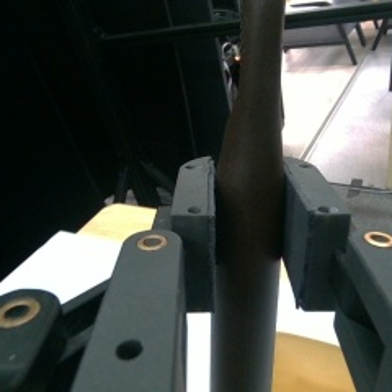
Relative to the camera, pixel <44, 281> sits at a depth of 47.1 cm.
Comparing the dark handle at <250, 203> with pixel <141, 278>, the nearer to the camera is pixel <141, 278>.
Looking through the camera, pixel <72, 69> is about 131.3 cm away.
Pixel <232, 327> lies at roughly 9.9 cm from the camera.
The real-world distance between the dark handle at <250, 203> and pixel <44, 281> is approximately 44.6 cm.
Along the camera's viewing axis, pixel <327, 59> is 325.6 cm out.
